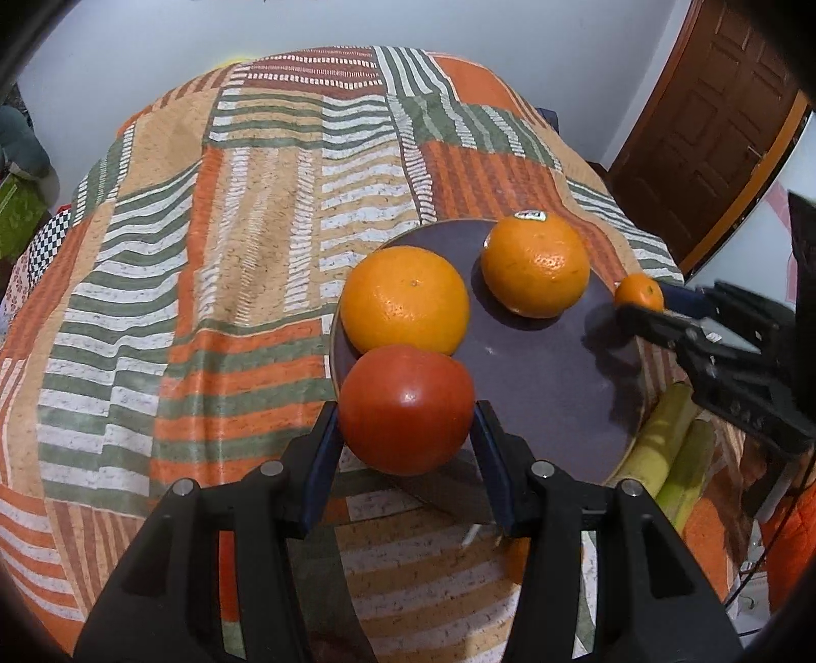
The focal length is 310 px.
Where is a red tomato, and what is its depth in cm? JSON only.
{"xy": [406, 401], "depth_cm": 8.9}
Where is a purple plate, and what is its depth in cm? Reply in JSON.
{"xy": [559, 383], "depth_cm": 17.4}
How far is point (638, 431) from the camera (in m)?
0.143
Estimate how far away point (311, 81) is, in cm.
28.2
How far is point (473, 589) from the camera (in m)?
0.108
